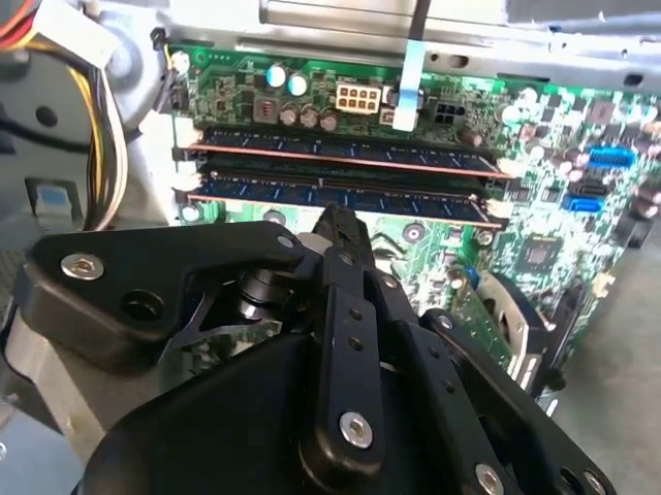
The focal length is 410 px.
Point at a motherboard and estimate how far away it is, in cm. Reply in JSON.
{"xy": [572, 180], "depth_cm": 19.5}
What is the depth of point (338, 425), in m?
0.06
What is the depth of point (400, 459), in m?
0.07
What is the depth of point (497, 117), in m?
0.19
